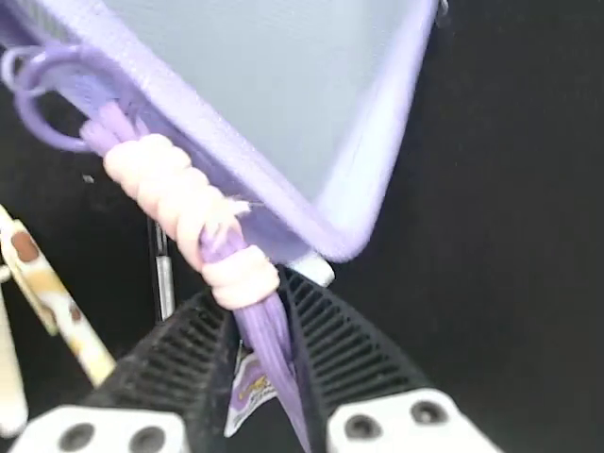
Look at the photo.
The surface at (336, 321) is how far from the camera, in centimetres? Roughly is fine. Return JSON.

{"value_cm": 10}

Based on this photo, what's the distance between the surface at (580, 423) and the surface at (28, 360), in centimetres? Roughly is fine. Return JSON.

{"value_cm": 30}

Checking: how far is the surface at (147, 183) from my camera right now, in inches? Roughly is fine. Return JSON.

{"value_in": 4}

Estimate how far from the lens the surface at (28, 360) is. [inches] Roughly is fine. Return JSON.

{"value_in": 7}

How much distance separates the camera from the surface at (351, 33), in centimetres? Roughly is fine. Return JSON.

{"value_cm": 23}

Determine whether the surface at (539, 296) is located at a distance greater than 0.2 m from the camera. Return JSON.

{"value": true}

